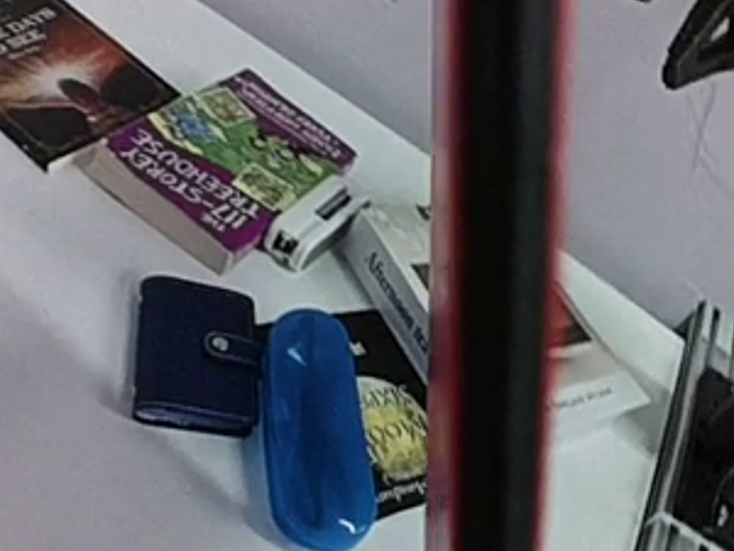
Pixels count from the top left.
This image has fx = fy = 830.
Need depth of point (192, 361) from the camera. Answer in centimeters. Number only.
49.5
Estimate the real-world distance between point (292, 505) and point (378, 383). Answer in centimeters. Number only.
14.2
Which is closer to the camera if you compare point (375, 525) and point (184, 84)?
point (375, 525)
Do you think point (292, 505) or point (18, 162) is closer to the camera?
point (292, 505)
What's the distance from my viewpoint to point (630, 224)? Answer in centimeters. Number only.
79.0
